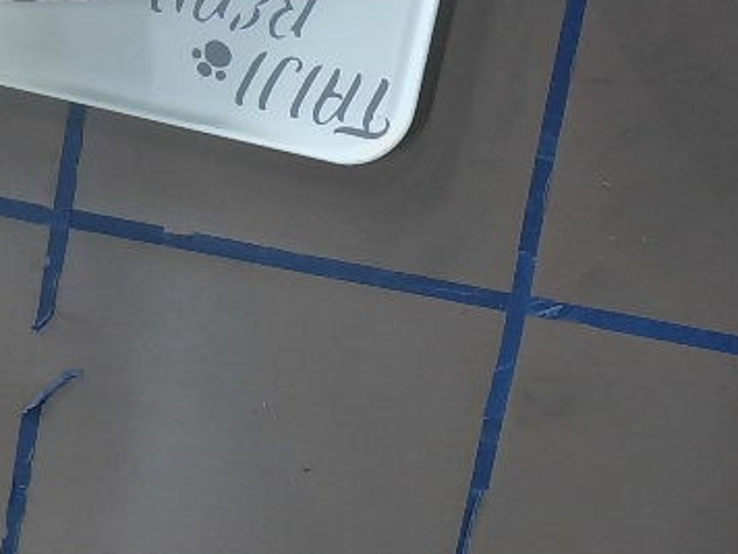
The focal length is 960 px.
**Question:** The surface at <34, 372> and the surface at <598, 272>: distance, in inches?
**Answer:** 12.0 inches

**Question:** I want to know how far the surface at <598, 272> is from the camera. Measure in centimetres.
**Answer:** 49.4 centimetres

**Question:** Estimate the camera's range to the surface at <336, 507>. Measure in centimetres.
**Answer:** 51.5 centimetres

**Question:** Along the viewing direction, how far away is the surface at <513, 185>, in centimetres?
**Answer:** 49.6 centimetres

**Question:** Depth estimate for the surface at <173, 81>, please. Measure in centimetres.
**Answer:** 50.9 centimetres

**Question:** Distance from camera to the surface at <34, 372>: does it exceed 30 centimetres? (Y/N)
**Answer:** Y

